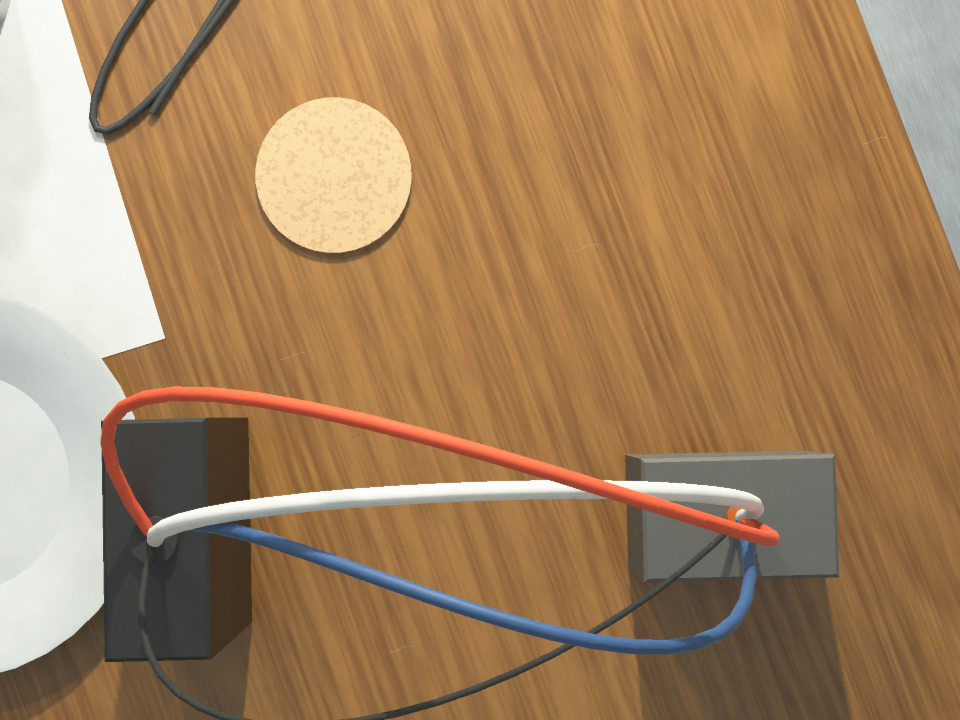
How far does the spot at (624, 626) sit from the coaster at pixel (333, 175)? Approximately 31.8 centimetres
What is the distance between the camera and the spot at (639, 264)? Approximately 89.9 centimetres
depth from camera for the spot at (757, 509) Approximately 74.1 centimetres
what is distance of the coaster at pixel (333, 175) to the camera Approximately 89.6 centimetres
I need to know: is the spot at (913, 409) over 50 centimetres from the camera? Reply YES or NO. YES
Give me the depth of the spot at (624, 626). Approximately 89.0 centimetres
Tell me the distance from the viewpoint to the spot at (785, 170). Approximately 90.1 centimetres
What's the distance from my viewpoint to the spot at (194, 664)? Approximately 88.9 centimetres
